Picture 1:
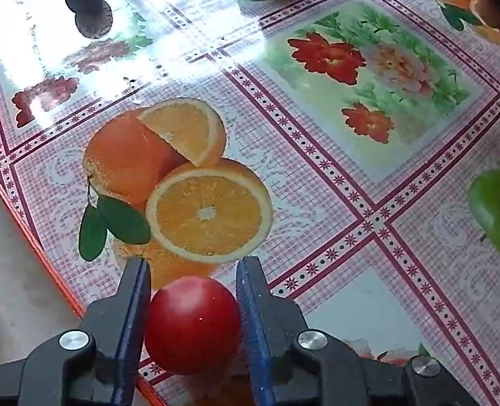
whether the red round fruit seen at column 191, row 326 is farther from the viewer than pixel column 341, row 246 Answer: No.
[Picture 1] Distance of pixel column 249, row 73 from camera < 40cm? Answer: Yes.
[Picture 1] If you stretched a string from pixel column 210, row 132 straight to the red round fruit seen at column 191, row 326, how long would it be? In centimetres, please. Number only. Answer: 9.0
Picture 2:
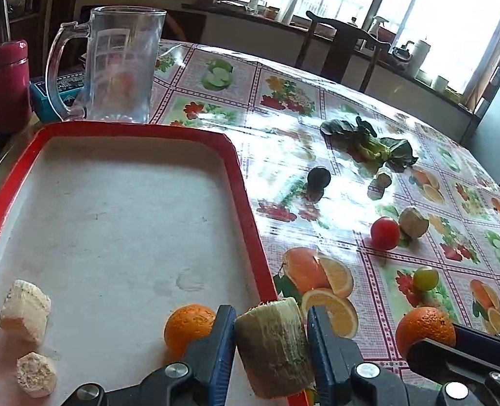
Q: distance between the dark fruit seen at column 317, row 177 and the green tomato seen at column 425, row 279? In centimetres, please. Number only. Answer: 16.1
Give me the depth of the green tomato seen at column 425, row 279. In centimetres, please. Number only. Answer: 24.7
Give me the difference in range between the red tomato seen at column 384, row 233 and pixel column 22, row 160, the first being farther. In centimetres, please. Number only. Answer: 6.6
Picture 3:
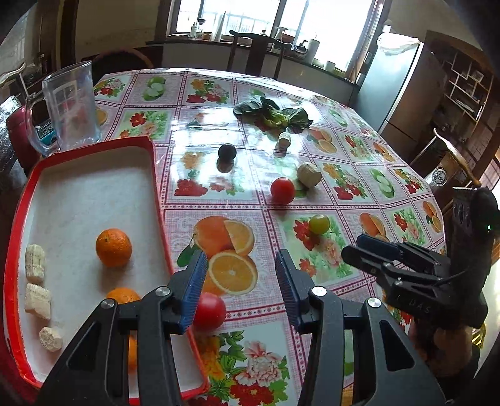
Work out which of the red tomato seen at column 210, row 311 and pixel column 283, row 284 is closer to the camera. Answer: pixel column 283, row 284
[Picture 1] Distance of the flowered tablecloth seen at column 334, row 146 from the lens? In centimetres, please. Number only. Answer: 16.3
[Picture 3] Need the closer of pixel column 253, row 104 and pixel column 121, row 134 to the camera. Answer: pixel column 121, row 134
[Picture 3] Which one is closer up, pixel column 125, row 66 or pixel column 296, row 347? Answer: pixel column 296, row 347
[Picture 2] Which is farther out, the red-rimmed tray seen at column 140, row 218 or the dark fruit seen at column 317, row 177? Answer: dark fruit
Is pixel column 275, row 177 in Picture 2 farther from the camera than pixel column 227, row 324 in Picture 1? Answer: Yes.
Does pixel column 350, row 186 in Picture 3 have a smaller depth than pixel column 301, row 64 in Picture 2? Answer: Yes.
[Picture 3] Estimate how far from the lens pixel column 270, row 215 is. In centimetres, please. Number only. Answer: 23.4
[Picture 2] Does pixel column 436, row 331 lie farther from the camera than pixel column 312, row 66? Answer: No.
